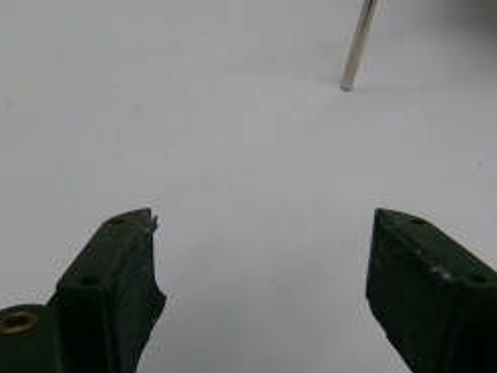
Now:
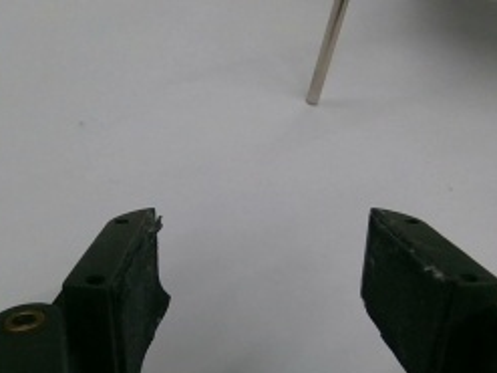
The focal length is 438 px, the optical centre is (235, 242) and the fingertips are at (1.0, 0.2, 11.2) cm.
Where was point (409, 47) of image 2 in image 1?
[439, 38]
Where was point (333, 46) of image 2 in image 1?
[364, 40]
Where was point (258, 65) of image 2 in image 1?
[295, 57]
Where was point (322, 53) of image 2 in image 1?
[355, 45]
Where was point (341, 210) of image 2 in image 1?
[362, 199]
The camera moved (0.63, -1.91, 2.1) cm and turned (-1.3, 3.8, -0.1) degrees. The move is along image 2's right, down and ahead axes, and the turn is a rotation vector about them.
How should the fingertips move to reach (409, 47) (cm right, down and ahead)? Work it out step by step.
Match in image 1: (439, 38)
Lens distortion: small
Without the rotation = (439, 38) rotated by (1.3, -3.8, 0.1) degrees = (407, 32)
Parallax in y = 32 - 47 = -15 px
Pixels from centre = 32 - 242 = -210 px
Depth = (focal length × move down - pixels from centre × move ahead) / parallax = (438 × (-1.91) - (-210) × 2.1) / (-15) = (-836.58 - (-441)) / (-15) = -395.58 / (-15) = 26.4 cm
Right of the camera = (x - centre x) × depth / focal length = (409 - 235) × 26.4 / 438 = 10.5 cm
Down from the camera = (y - centre y) × depth / focal length = (47 - 242) × 26.4 / 438 = -11.8 cm
From the fingertips = (right, down, depth) - fingertips = (10.5, -11.8, 26.4) - (1.0, 0.2, 11.2) = (9.5, -12.0, 15.2) cm
Between the fingers? no
